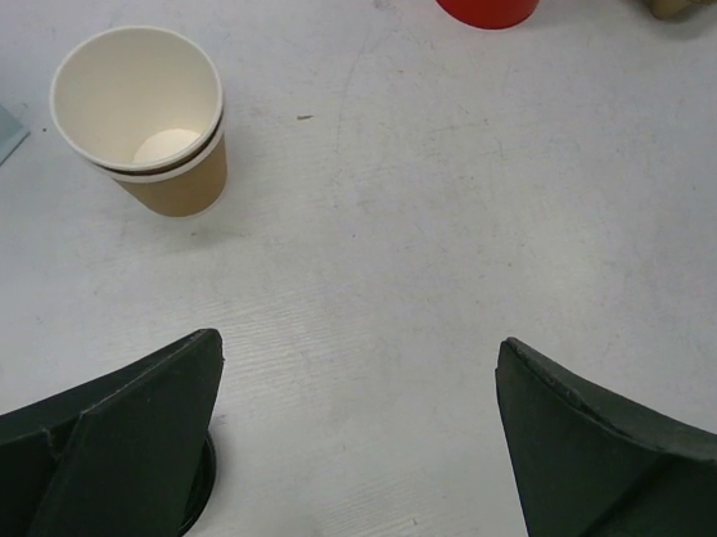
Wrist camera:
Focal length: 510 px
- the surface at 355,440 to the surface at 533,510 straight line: 235 mm.
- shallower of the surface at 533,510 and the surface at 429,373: The surface at 533,510.
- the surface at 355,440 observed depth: 334 mm.
